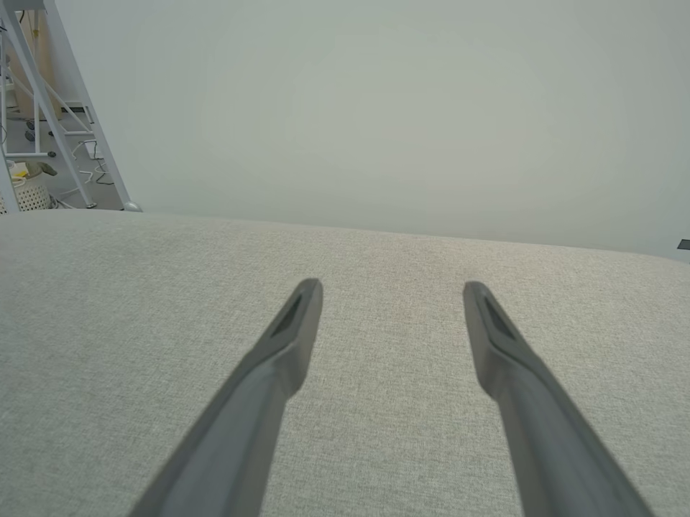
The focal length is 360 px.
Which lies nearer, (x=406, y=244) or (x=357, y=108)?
(x=406, y=244)

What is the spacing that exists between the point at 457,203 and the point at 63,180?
1.818 m

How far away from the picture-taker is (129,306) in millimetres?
340

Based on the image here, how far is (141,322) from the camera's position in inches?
12.70

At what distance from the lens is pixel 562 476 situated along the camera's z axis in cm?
5.1

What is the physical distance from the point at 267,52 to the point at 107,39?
0.306 m

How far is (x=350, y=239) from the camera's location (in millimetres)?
448

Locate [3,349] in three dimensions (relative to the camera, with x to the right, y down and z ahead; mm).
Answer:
(-283, 76, 307)

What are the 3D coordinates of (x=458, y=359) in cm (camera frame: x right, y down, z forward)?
(8.9, 8.0, 27.0)

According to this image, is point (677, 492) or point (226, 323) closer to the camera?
point (677, 492)

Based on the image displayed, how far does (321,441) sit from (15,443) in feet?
0.665

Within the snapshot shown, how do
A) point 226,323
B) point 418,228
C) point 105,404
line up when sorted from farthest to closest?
point 418,228 > point 226,323 > point 105,404

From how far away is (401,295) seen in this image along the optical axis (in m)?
0.338

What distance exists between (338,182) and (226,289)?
0.375 metres

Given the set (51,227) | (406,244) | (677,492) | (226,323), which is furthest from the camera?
(51,227)

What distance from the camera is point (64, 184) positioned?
5.332 feet

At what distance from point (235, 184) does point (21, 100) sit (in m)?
2.431

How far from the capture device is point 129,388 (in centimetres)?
26.8

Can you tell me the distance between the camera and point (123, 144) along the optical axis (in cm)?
76.6

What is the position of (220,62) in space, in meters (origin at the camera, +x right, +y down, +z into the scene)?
(-0.209, -0.332, 0.608)

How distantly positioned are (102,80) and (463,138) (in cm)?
68.1

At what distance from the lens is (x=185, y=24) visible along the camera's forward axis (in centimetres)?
59.0

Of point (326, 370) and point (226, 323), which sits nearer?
point (326, 370)
